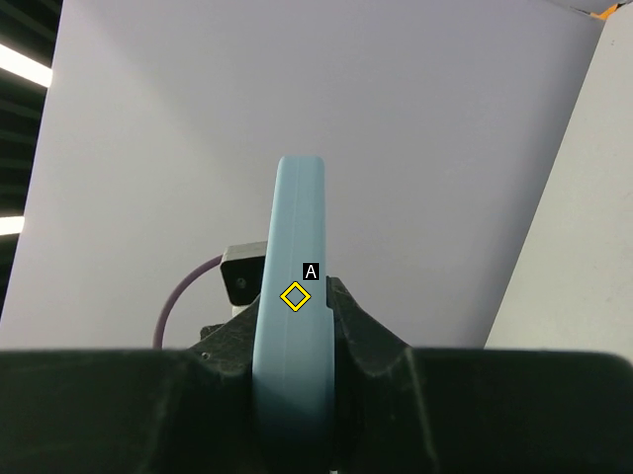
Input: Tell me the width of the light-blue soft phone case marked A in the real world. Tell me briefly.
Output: Just about 0.014 meters.
